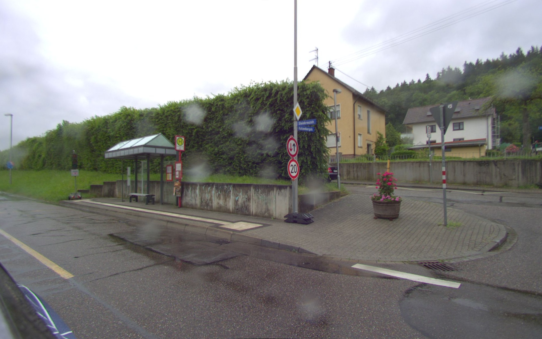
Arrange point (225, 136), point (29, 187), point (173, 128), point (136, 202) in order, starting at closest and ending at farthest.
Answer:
point (225, 136), point (136, 202), point (173, 128), point (29, 187)

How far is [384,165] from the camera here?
1728 cm

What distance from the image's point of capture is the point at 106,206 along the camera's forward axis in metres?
13.4

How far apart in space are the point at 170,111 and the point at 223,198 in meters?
7.82

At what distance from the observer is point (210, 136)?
14.4 m

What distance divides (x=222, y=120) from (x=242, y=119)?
53.8 inches

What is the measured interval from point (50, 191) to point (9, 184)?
61.9 feet

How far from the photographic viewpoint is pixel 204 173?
14829 millimetres

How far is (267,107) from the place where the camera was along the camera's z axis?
1110cm

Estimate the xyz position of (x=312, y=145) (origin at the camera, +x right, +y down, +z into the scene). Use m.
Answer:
(1.71, -0.85, 10.49)

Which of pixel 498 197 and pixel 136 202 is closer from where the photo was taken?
pixel 498 197

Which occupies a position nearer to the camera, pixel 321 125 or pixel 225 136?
pixel 321 125

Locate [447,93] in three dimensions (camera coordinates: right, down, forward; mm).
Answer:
(4292, -1738, 6683)

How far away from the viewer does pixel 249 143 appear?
1302cm

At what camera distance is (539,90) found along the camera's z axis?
60.4 ft

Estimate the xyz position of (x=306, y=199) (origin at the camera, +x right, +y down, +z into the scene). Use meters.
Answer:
(1.23, 0.91, 8.66)

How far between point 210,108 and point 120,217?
250 inches

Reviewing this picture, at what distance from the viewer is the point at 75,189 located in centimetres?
1661

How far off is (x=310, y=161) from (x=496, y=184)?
33.8 ft

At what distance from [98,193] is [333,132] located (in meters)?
15.5

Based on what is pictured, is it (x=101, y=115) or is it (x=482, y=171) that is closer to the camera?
(x=482, y=171)

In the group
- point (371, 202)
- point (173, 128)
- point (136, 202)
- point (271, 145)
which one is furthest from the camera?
point (173, 128)

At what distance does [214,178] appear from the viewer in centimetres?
1231
